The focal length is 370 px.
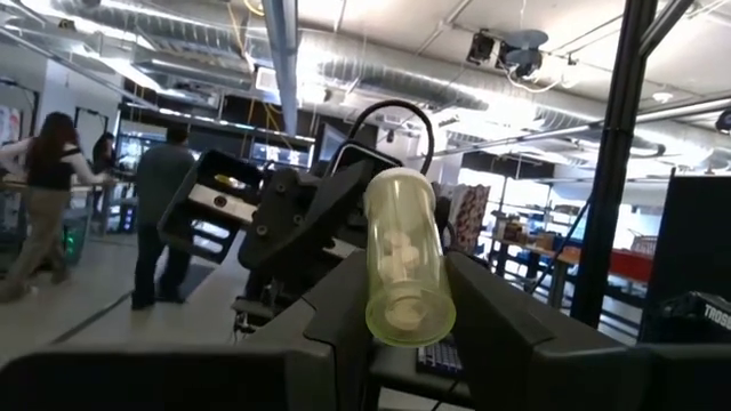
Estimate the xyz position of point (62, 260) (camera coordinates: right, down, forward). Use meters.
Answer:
(-2.960, 0.500, 3.535)

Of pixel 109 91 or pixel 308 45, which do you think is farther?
pixel 109 91

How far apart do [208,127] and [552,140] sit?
15.286 feet

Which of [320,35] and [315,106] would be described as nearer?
[320,35]

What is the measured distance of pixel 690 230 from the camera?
78.38 inches

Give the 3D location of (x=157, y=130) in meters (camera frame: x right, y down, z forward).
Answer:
(-2.888, -1.073, 5.017)

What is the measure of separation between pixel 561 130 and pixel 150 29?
4.765 m

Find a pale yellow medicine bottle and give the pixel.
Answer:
(403,257)

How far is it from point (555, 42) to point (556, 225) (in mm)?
2204

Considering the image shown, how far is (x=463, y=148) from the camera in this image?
16.632ft

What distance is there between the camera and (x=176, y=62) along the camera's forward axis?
4.550 meters

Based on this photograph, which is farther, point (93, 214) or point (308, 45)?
point (93, 214)

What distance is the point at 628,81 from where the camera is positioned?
0.557 meters

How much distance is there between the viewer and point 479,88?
161.54 inches

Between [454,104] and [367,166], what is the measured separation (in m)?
4.547

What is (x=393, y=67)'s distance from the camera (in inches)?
157.03

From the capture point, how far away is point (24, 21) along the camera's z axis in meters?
3.999

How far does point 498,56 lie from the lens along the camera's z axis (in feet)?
11.662
